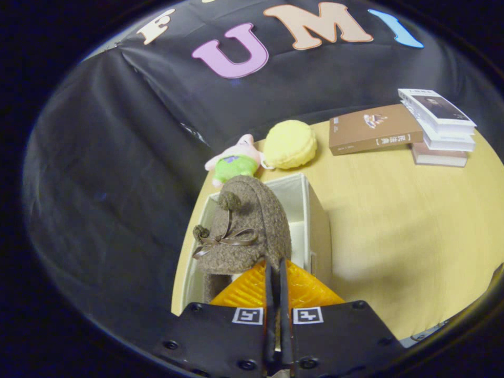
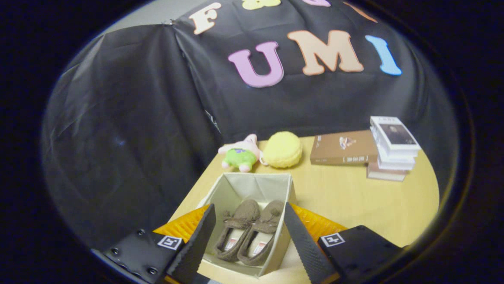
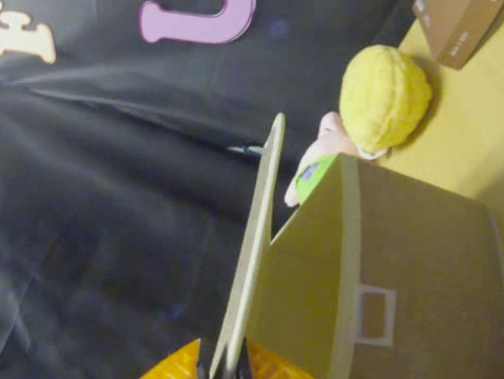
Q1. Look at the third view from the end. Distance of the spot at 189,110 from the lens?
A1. The spot at 189,110 sits 80.9 cm from the camera.

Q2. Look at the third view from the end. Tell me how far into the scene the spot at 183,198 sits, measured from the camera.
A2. Judging by eye, the spot at 183,198 is 76.7 cm from the camera.

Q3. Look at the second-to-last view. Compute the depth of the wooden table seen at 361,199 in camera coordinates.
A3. The distance from the camera to the wooden table seen at 361,199 is 31.5 cm.

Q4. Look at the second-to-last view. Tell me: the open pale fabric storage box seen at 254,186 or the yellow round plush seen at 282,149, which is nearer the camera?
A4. Looking at the open pale fabric storage box seen at 254,186 and the yellow round plush seen at 282,149, the camera sits closer to the open pale fabric storage box.

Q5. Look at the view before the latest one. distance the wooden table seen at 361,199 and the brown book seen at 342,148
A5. The direct distance between the wooden table seen at 361,199 and the brown book seen at 342,148 works out to 23.6 cm.

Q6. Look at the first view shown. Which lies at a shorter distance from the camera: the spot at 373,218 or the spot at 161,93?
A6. Out of the spot at 373,218 and the spot at 161,93, closest to the camera is the spot at 373,218.

